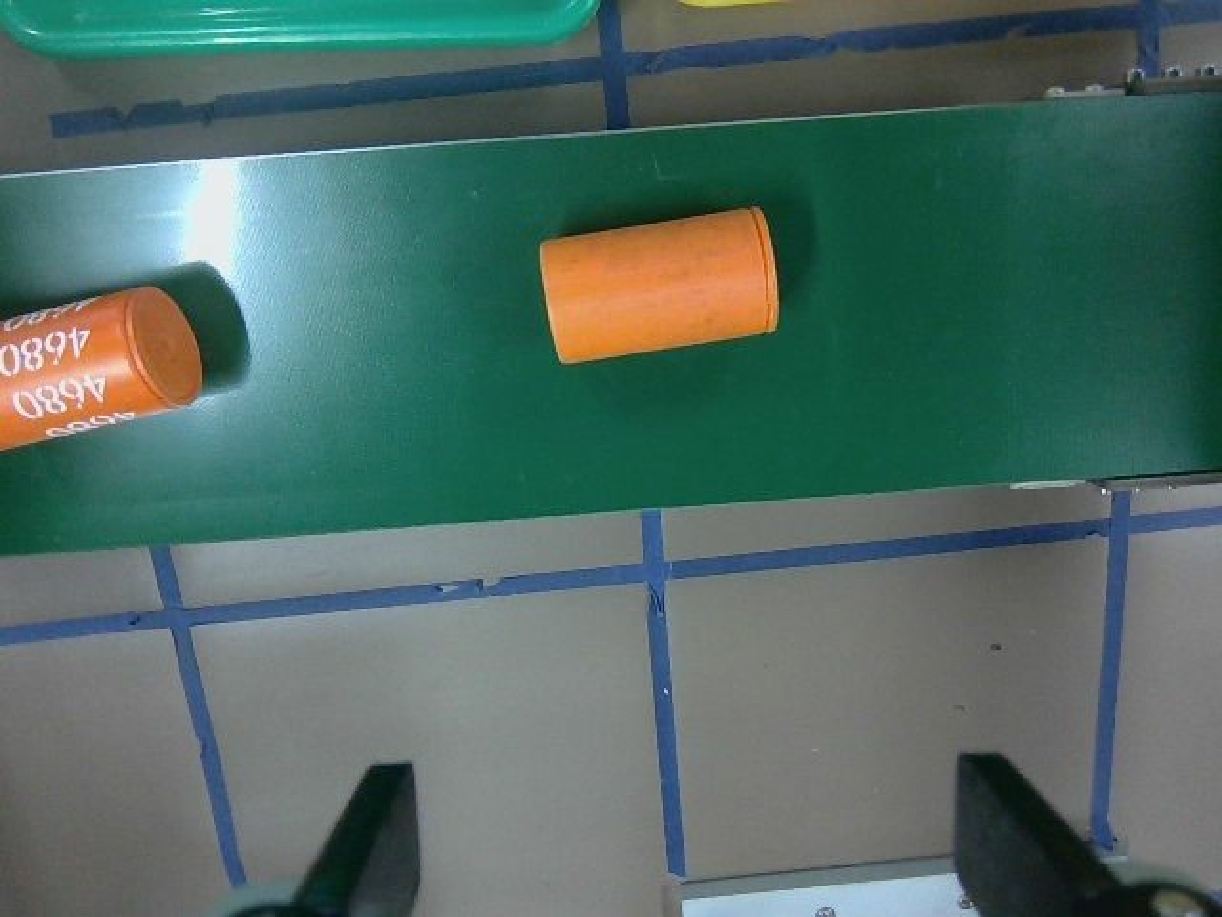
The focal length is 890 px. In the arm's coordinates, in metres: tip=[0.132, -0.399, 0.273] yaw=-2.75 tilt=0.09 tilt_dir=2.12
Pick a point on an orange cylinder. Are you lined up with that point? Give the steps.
Orange cylinder: pixel (680, 281)
Going straight down, the gripper lands at: (636, 496)
Error right in the picture ≈ 0.016 m
Error up in the picture ≈ 0.086 m
Picture right, in the arm's axes = (cos(yaw), sin(yaw)) = (cos(-2.75), sin(-2.75)) = (-0.924, -0.382)
Picture up, in the arm's axes = (-sin(yaw), cos(yaw)) = (0.382, -0.924)
Move = error right × picture right + error up × picture up = 0.016 × (-0.924, -0.382) + 0.086 × (0.382, -0.924) = (0.018, -0.086) m
New position = tip + move = (0.132, -0.399) + (0.018, -0.086) = (0.150, -0.485) m
Distance to move = √(0.018² + (-0.086)²) = 0.088 m
Lined up (within 0.02 m)? 0.088 ≥ 0.02, so no
